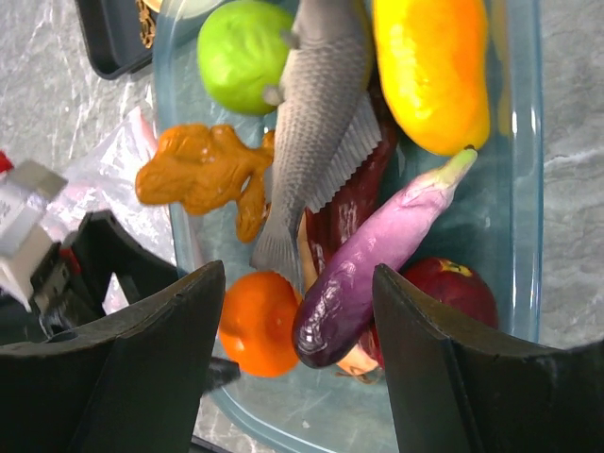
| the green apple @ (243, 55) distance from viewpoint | 9.7 inches |
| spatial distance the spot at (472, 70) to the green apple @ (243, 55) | 5.7 inches |
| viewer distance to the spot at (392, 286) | 4.5 inches |
